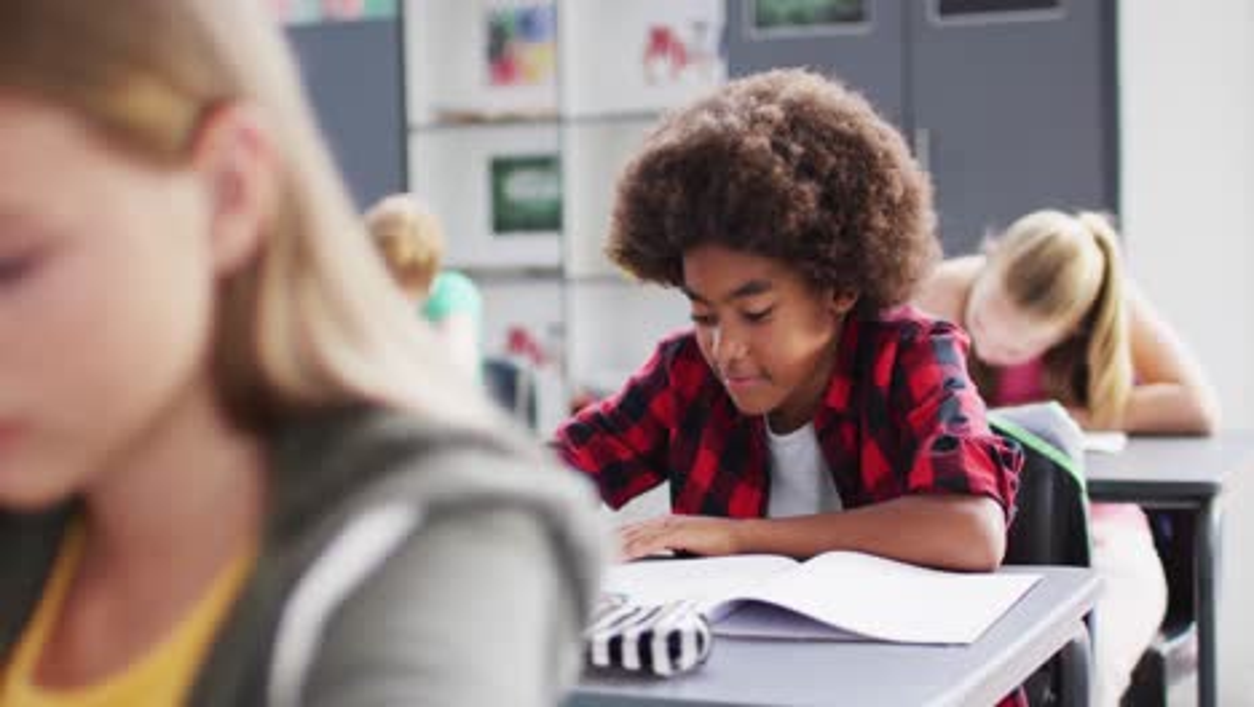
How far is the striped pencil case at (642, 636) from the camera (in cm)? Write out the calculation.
Endpoints: (587, 630), (711, 643)
Physical size ≈ 9.9 cm
Apparent size = √((711 − 587)² + (643 − 630)²) = 125 px
Focal length ≈ 1980 px
Depth = focal length × physical size / apparent size = 1980 × 9.9 / 125 = 156.8 cm
